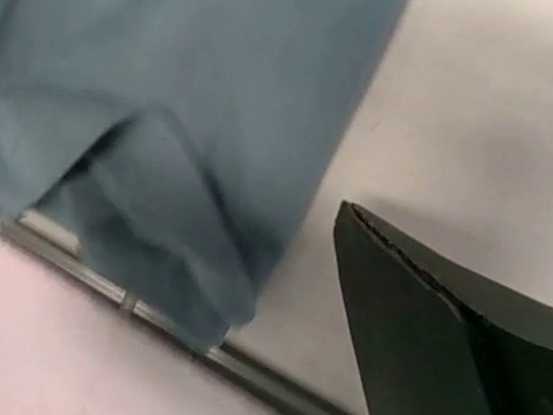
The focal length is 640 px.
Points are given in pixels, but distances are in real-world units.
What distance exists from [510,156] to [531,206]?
0.013 metres

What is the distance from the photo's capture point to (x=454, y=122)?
15.8 centimetres

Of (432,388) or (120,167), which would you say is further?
(120,167)

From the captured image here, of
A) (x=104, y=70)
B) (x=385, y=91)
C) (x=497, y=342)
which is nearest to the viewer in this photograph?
(x=497, y=342)

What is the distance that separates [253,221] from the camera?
185 mm

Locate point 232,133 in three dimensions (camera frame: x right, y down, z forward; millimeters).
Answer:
(-13, -21, 177)

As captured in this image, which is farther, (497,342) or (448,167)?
(448,167)

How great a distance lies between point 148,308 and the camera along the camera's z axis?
0.210 metres

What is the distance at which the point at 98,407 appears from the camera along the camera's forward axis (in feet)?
0.777

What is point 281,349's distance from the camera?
0.663 feet

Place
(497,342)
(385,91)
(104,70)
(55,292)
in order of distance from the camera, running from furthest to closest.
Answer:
1. (55,292)
2. (104,70)
3. (385,91)
4. (497,342)

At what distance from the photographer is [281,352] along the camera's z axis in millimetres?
203

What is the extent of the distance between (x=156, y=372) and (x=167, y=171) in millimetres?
78

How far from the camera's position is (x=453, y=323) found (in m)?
0.090

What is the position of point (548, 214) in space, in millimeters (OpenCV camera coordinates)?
(64, 1, 161)

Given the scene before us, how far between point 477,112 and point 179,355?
12.1cm

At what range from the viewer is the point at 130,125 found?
178 mm

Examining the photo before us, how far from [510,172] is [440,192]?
17mm

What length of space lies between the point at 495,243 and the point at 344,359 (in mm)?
57

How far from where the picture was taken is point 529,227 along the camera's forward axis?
0.535 feet

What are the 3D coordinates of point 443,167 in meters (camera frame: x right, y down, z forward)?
(0.041, -0.010, 0.163)

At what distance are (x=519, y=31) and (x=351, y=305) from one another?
0.233ft
